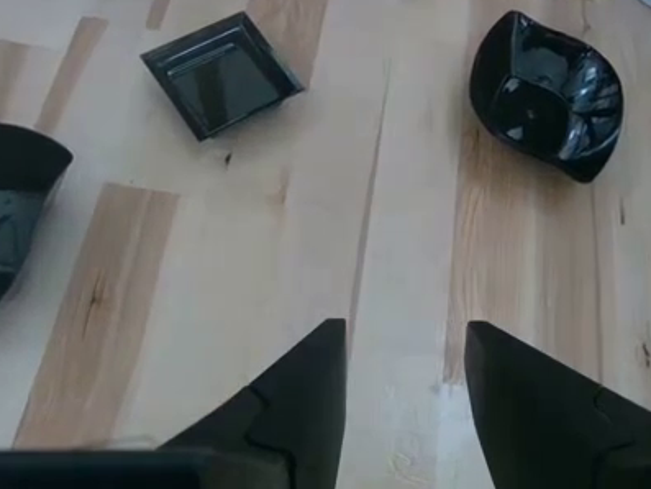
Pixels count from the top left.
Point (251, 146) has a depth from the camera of 28.4 centimeters.
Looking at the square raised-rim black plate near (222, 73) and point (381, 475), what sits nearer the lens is point (381, 475).
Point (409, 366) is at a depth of 24.4 centimeters.
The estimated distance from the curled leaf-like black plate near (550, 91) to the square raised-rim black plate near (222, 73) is 17.9 centimeters.
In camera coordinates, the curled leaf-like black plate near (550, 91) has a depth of 28.7 centimeters.
